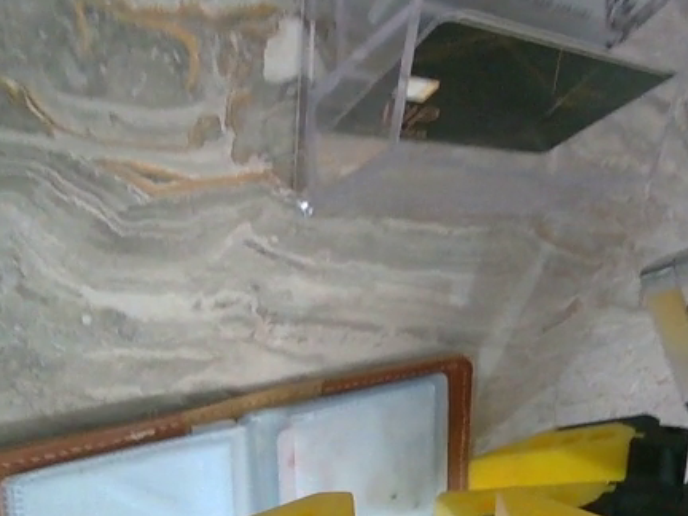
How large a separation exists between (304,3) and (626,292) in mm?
186

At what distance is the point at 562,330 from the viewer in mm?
252

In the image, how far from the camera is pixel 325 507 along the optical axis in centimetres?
8.2

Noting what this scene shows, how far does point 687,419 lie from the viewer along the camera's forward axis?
1.032 ft

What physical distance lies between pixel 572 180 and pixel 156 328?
163 millimetres

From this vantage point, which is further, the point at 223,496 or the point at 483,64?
the point at 223,496

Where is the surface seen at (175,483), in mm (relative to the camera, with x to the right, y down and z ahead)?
(-48, 64, 181)

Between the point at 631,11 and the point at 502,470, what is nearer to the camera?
the point at 631,11

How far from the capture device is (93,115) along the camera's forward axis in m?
0.16

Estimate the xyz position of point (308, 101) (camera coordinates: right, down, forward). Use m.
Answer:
(-0.010, -0.044, 0.182)

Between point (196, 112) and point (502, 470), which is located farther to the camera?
point (502, 470)

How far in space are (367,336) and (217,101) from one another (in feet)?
0.28

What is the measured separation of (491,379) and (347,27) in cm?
13.9

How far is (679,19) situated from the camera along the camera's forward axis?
256 millimetres

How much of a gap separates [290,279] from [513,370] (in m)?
0.10

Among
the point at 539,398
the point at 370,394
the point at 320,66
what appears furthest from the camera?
the point at 539,398

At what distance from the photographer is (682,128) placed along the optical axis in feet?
0.88

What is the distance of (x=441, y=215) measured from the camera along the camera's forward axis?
0.21 meters

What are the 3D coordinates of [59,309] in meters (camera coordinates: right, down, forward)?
(-0.069, 0.013, 0.161)

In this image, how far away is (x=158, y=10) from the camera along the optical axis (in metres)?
0.16

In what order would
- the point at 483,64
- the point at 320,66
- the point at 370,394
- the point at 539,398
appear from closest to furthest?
the point at 483,64 → the point at 320,66 → the point at 370,394 → the point at 539,398

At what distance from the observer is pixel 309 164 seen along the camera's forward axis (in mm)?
186

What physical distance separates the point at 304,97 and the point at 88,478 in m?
0.12
